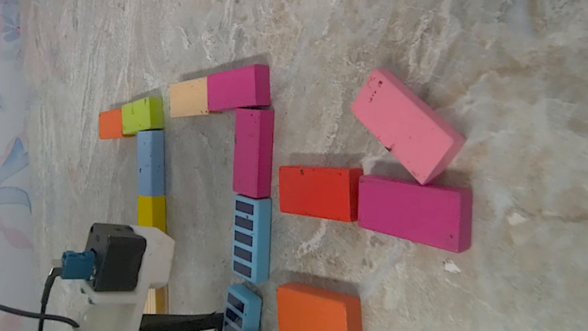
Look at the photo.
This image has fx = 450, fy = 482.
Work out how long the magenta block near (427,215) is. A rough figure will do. 0.06 meters
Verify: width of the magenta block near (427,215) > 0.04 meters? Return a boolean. False
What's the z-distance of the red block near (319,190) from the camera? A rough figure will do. 0.29 meters
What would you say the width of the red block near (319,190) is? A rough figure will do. 0.03 meters
